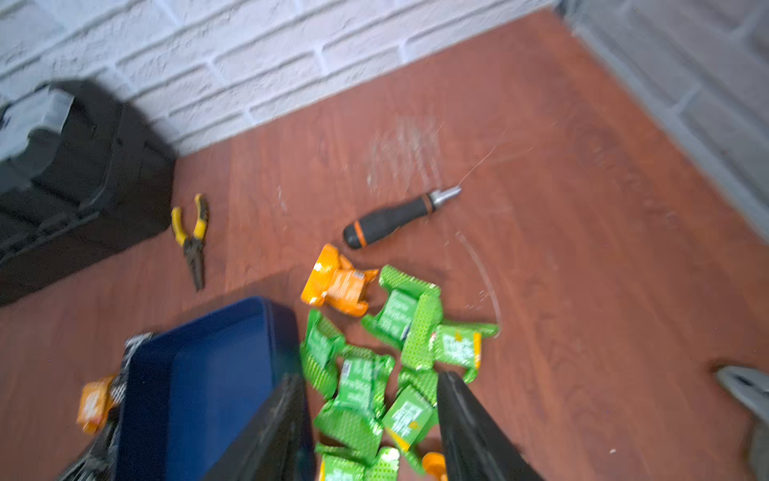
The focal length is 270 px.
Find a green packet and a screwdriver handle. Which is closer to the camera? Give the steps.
Green packet: pixel (321, 346), depth ≈ 28.9 cm
Screwdriver handle: pixel (377, 224), depth ≈ 32.8 cm
Comparison: 28.9 < 32.8
Answer: green packet
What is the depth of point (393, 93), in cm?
47.1
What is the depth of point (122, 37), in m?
0.40
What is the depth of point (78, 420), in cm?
34.0
